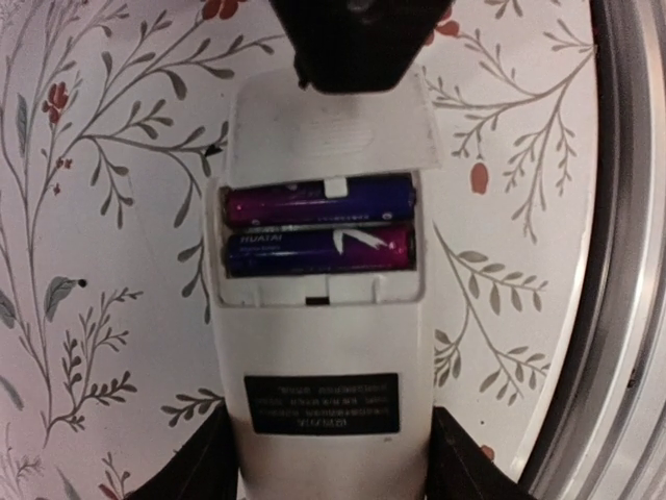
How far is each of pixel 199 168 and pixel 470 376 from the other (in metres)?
0.099

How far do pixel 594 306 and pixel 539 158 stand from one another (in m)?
0.055

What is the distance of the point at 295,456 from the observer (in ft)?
0.263

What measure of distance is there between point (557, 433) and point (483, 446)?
0.035m

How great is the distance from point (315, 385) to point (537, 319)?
0.067 meters

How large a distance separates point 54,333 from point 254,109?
11.2 cm

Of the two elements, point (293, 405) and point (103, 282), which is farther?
point (103, 282)

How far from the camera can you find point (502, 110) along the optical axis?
8.7 centimetres

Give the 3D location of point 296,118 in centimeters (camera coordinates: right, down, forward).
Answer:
(-0.8, -2.9, 7.7)

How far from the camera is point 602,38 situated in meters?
0.086

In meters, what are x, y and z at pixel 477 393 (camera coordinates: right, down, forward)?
(0.044, 0.044, 0.094)

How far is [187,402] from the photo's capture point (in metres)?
0.101

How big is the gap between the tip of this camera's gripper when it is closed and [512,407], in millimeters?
57

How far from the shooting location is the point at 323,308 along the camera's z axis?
0.254 feet

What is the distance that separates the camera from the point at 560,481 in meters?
0.097

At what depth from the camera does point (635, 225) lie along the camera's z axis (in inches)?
3.51

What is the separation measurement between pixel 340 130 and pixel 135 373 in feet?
0.328

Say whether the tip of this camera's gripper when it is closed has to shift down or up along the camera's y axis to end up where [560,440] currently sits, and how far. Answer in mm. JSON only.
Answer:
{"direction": "down", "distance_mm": 21}

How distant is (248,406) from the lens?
0.265 feet

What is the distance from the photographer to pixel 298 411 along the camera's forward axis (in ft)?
0.260

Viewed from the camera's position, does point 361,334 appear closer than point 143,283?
Yes

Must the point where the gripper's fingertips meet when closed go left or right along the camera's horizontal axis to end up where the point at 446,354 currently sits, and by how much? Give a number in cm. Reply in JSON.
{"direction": "right", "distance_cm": 3.3}

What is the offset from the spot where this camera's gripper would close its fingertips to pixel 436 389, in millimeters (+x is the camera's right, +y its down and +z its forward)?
(31, -10, 1)

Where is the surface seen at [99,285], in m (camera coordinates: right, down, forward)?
(-0.077, 0.014, 0.101)
